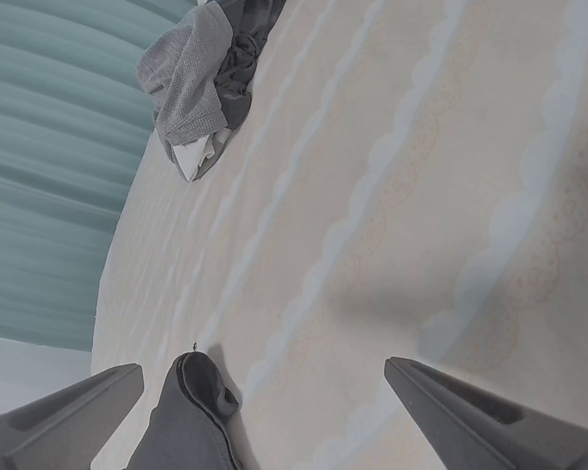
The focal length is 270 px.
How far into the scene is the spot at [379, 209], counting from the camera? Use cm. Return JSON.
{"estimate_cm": 14.2}
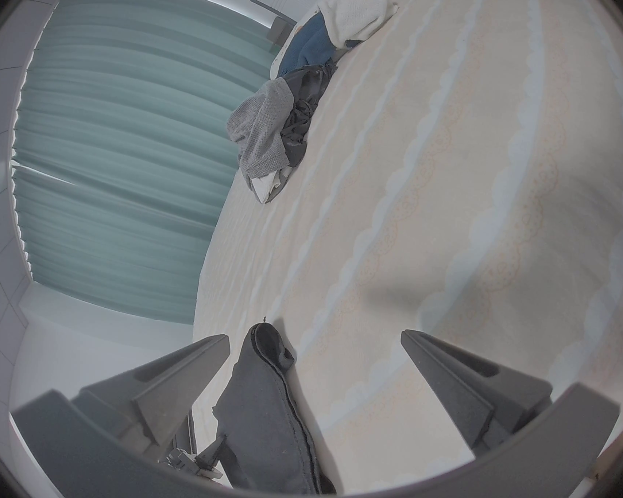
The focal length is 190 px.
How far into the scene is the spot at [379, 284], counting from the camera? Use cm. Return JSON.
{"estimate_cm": 13.3}
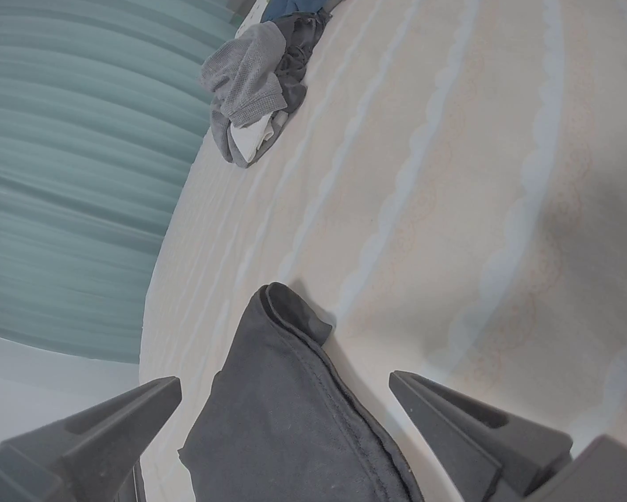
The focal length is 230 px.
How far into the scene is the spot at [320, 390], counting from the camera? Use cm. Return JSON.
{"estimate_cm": 13.3}
